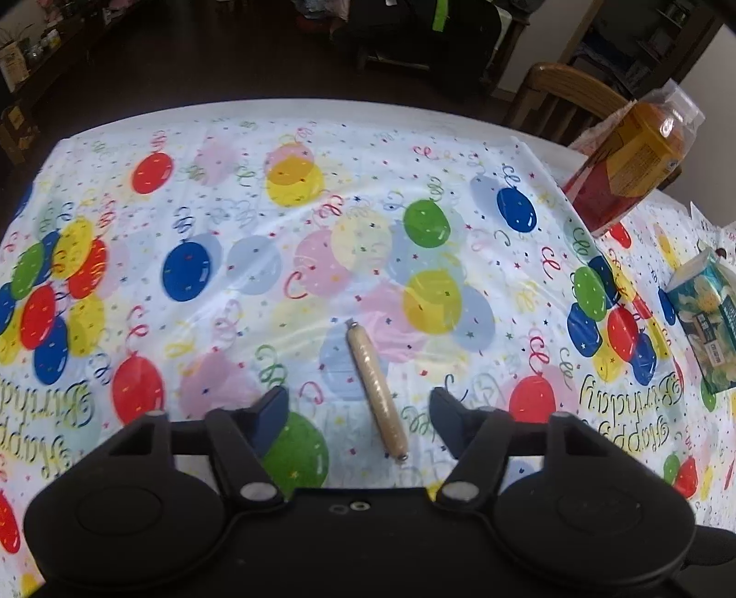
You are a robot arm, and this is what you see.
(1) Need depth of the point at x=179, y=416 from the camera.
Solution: 17.7 cm
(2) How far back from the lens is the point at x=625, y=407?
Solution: 22.5 cm
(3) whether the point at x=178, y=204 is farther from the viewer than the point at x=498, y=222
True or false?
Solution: false
